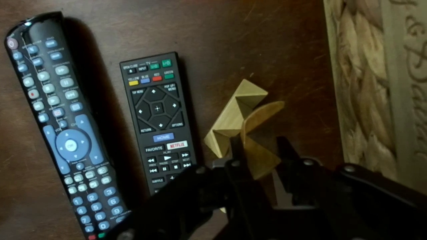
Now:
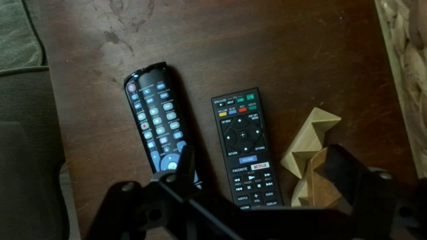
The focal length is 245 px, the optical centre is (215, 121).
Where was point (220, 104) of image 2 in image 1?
[130, 70]
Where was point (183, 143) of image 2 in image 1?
[83, 117]
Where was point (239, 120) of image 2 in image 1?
[153, 90]
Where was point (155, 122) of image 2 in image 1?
[46, 89]
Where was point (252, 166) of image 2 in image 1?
[168, 145]
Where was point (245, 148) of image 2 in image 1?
[160, 125]
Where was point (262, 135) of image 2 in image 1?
[180, 110]
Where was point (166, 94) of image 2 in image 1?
[58, 55]
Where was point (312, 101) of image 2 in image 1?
[241, 71]
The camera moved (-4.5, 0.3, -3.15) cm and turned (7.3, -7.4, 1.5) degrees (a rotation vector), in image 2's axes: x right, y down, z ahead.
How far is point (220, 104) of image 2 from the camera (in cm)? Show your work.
In image 1: (130, 70)
Lens distortion: small
Corrected for the turn = (130, 70) rotated by (-7.3, 7.4, -1.5) degrees = (164, 105)
Disparity in x = 164 - 220 = -56 px
Pixels from centre = 164 - 215 = -51 px
Depth = (focal length * move right - pixels from centre * move ahead) / disparity = (245 * (-4.5) - (-51) * (-3.15)) / (-56) = (-1102.5 - 160.65) / (-56) = -1263.15 / (-56) = 22.6 cm
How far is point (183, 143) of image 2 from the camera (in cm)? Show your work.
In image 1: (83, 117)
Lens distortion: small
Corrected for the turn = (83, 117) rotated by (-7.3, 7.4, -1.5) degrees = (121, 151)
Disparity in x = 121 - 183 = -62 px
Pixels from centre = 121 - 215 = -94 px
Depth = (focal length * move right - pixels from centre * move ahead) / disparity = (245 * (-4.5) - (-94) * (-3.15)) / (-62) = (-1102.5 - 296.1) / (-62) = -1398.6 / (-62) = 22.6 cm
